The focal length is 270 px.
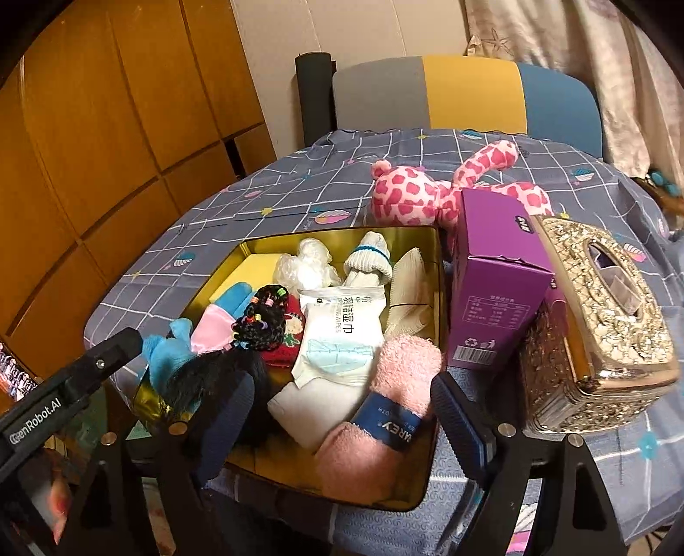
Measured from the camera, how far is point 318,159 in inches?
32.14

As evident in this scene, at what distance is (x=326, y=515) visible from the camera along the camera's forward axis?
0.140 m

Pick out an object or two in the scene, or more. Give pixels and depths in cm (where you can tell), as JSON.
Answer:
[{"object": "gold metal tin", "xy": [432, 274], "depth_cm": 25.3}, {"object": "pink spotted plush toy", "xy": [413, 192], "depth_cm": 28.9}, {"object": "rolled white sock", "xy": [369, 261], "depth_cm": 27.2}, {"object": "rolled pink fleece cloth", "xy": [387, 413], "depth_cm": 14.8}, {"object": "crumpled clear plastic bag", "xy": [304, 266]}]

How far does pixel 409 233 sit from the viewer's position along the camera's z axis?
0.299 metres

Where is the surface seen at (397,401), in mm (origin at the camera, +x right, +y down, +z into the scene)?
(35, 76, 151)

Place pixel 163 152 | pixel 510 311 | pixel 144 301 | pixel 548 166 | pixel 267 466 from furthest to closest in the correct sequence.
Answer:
1. pixel 163 152
2. pixel 548 166
3. pixel 144 301
4. pixel 267 466
5. pixel 510 311

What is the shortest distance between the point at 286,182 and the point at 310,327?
578mm

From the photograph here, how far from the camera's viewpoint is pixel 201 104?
33.34 inches

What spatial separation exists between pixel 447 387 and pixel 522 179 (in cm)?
67.7

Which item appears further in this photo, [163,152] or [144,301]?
[163,152]

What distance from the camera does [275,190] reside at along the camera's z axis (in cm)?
65.9

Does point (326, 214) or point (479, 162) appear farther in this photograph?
point (326, 214)

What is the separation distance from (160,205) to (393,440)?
3.287 ft

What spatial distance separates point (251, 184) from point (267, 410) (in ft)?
2.393

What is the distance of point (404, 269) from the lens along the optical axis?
0.269 meters

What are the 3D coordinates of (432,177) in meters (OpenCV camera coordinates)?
(0.204, -0.230, 0.548)

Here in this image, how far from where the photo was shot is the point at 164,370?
7.24 inches

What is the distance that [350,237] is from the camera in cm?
32.7
